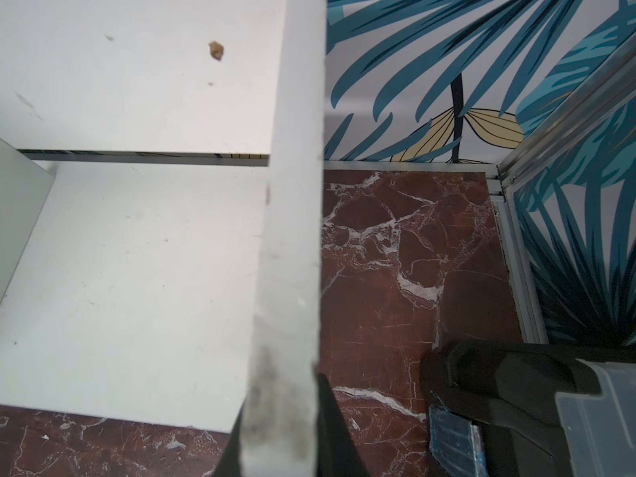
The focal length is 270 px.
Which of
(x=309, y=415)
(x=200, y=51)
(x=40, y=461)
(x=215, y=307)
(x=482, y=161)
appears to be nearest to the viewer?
(x=309, y=415)

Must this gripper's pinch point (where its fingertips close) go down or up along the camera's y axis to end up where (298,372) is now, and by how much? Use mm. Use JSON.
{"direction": "up", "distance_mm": 28}

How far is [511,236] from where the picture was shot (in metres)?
0.49

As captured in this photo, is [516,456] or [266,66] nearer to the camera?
[266,66]

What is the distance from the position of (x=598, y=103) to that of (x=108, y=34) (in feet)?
1.70

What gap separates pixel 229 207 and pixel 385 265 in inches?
12.13

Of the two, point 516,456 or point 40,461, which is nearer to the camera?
point 516,456

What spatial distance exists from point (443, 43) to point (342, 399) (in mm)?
430

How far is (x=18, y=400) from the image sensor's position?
0.13m

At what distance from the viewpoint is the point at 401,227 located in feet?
1.47

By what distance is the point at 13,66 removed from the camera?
0.320ft

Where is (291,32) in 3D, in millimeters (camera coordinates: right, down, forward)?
(-7, -50, 68)

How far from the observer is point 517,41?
12.92 inches

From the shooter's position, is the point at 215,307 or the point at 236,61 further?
the point at 215,307

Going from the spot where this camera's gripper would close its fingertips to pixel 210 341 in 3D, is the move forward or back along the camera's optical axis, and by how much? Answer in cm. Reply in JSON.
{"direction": "forward", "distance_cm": 5.0}

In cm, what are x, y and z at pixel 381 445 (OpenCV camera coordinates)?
(7.7, 24.3, 35.0)

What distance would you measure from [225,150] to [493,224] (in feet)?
1.49

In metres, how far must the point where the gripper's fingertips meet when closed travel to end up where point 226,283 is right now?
0.08

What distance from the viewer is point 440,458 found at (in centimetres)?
27.8

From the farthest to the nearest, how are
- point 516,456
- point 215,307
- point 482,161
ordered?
point 482,161
point 516,456
point 215,307

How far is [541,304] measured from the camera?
0.46 metres

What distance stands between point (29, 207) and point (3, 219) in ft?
0.05

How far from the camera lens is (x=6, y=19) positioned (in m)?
0.08

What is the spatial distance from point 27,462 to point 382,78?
67.0cm

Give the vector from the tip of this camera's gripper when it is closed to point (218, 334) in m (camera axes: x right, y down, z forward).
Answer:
(-0.047, 0.001, 0.051)

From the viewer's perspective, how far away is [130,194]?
16.9 cm

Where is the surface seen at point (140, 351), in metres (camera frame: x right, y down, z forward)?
(-0.100, 0.059, 0.141)
